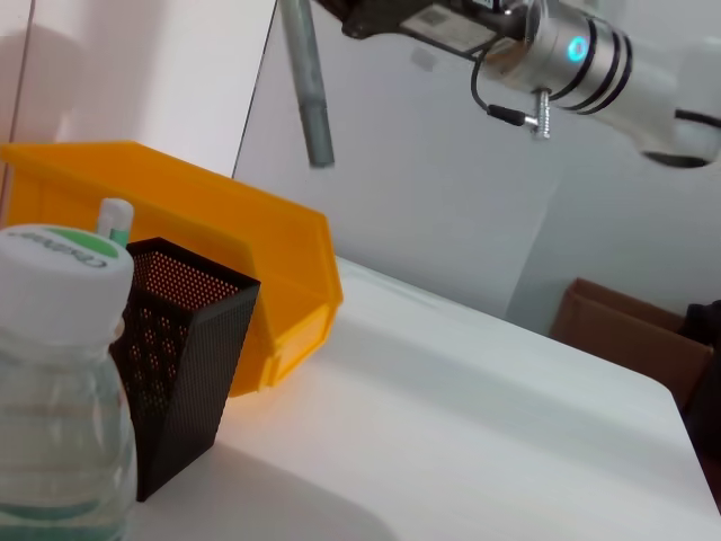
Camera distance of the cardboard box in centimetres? 250.4 cm.
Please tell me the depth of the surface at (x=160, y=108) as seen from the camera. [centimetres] 69.3 cm.
